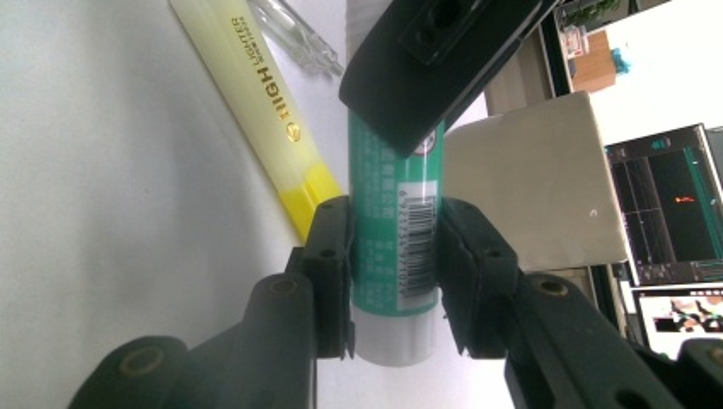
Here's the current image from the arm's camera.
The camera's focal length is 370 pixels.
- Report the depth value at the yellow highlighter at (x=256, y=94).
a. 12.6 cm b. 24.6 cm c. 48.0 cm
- a.
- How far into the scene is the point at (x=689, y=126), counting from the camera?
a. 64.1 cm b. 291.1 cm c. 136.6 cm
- c.
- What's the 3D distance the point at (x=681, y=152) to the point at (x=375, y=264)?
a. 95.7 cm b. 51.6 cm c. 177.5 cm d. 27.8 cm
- c.
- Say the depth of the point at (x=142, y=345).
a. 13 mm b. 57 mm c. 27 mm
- b.
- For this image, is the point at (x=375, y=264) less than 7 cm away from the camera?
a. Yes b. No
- b.
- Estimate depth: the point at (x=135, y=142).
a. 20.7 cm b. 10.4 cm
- b.
